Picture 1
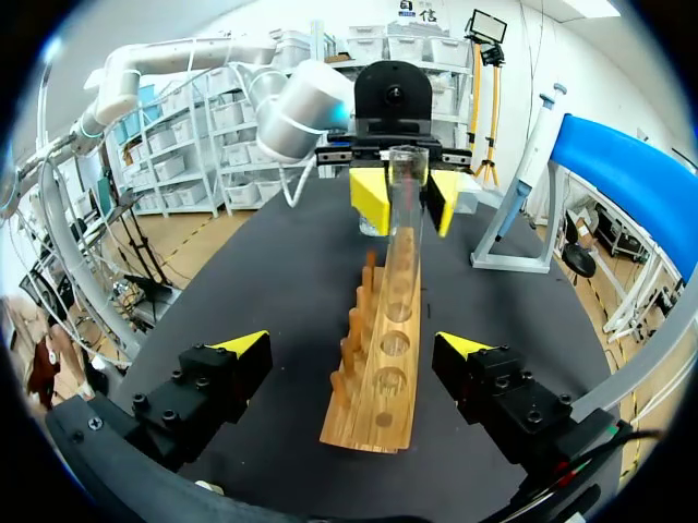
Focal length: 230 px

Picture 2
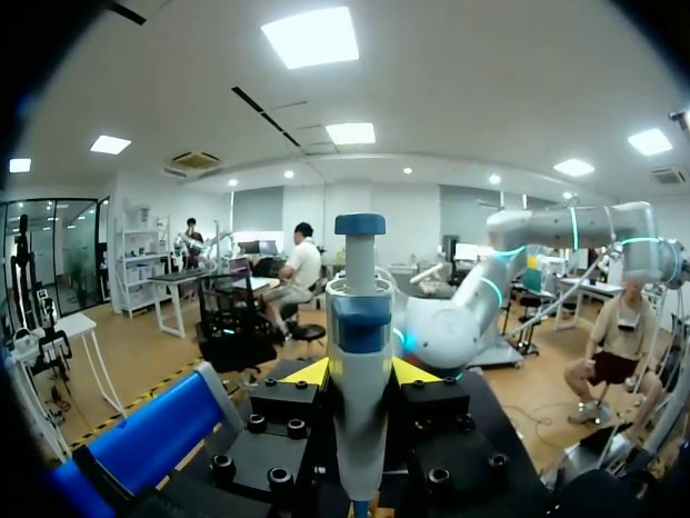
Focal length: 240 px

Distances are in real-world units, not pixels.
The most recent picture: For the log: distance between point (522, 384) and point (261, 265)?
About 433.9 centimeters, straight-line.

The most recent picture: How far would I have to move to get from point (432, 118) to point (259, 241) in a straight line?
roughly 480.9 centimeters

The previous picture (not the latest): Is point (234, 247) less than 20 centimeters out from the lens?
No

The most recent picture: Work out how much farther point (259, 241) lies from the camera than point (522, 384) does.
by 427.6 centimeters

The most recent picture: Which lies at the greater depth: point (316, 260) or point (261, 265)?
Point (261, 265) is the more distant one.

